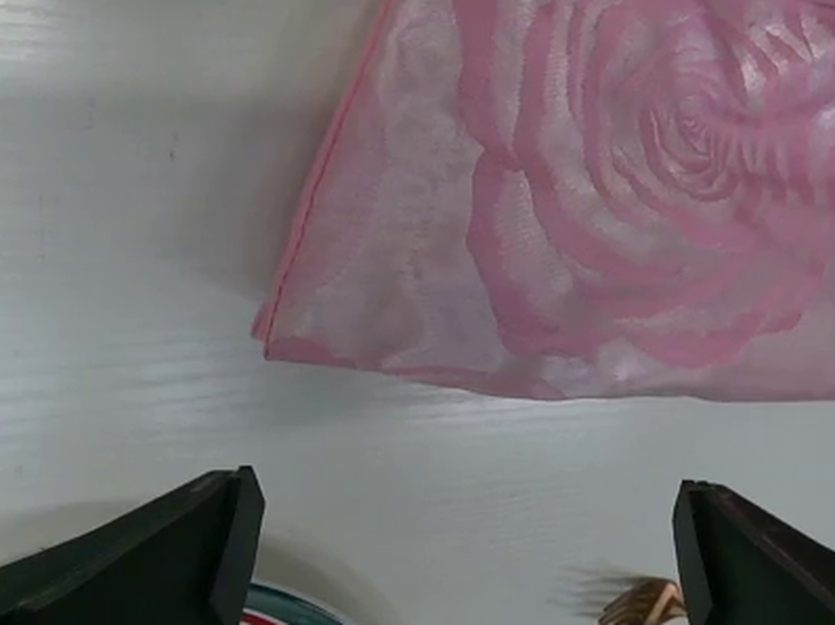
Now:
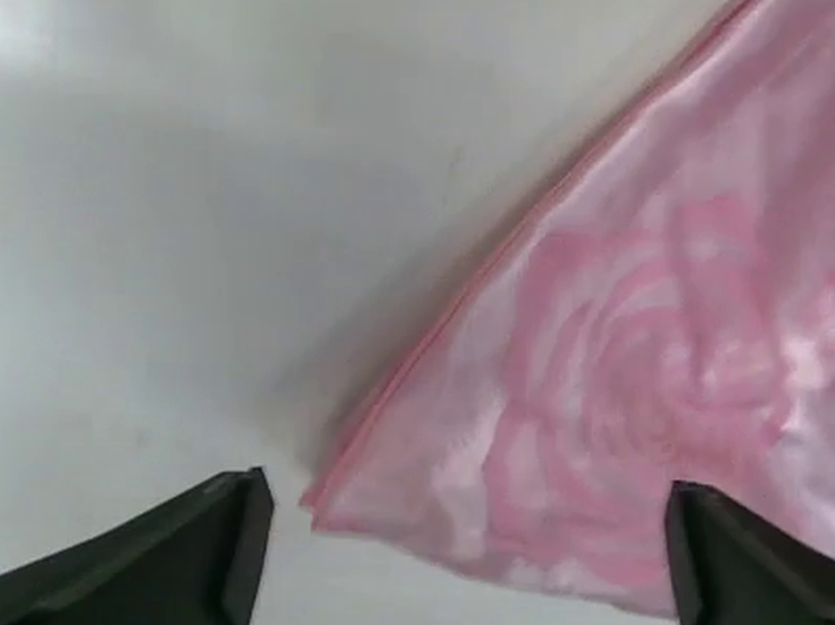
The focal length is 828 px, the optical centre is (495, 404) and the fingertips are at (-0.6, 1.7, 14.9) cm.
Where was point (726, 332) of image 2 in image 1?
[759, 9]
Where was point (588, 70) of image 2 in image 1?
out of view
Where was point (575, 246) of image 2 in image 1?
out of view
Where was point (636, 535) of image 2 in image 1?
[701, 301]
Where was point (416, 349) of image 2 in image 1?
[341, 103]
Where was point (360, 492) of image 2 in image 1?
[314, 304]
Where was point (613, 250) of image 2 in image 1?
out of view
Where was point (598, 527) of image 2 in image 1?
[649, 299]
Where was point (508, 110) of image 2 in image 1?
out of view
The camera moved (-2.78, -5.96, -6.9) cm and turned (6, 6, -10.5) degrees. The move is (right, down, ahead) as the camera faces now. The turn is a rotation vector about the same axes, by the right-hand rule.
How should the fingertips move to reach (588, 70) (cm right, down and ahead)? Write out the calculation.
Match in image 1: out of view, so can't triangulate
Depth by eye ≈ 26.6 cm
Right of the camera = (x − centre x) × depth / focal length = (588 − 495) × 26.6 / 828 = 3.0 cm
Down from the camera = (y − centre y) × depth / focal length = (70 − 404) × 26.6 / 828 = -10.7 cm
From the fingertips = (right, down, depth) − fingertips = (3.0, -10.7, 26.6) − (-0.6, 1.7, 14.9) = (3.6, -12.4, 11.7) cm
Is that point where the fingertips would close? no
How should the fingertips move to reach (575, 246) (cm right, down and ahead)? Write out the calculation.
Match in image 1: out of view, so can't triangulate
Depth by eye ≈ 29.2 cm
Right of the camera = (x − centre x) × depth / focal length = (575 − 495) × 29.2 / 828 = 2.8 cm
Down from the camera = (y − centre y) × depth / focal length = (246 − 404) × 29.2 / 828 = -5.6 cm
From the fingertips = (right, down, depth) − fingertips = (2.8, -5.6, 29.2) − (-0.6, 1.7, 14.9) = (3.4, -7.3, 14.3) cm
Is that point where the fingertips would close? no
